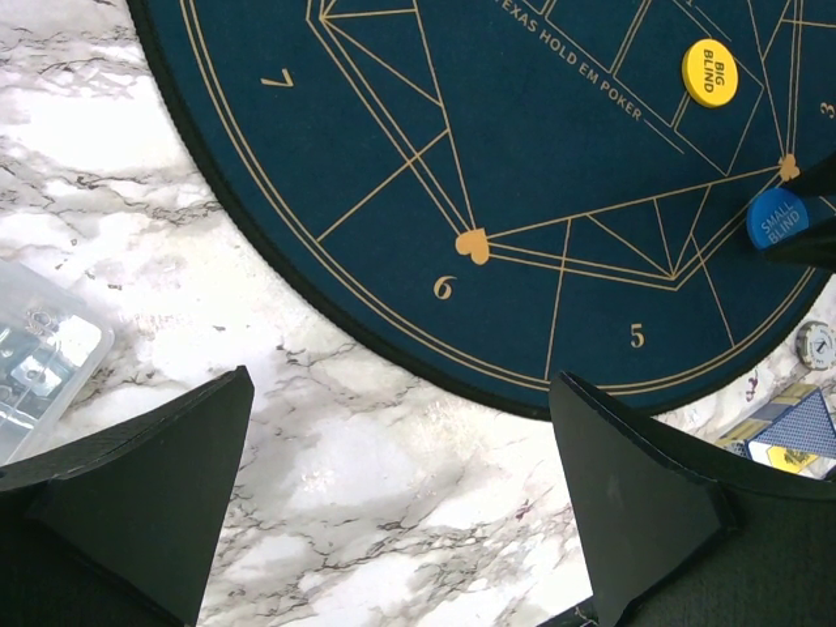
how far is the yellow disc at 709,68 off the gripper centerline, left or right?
Right 8.8 inches.
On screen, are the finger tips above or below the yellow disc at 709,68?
Below.
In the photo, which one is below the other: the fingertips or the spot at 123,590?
The spot at 123,590.
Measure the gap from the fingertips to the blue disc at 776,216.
14.1 inches.
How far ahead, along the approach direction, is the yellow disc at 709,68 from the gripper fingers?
12.2 inches.
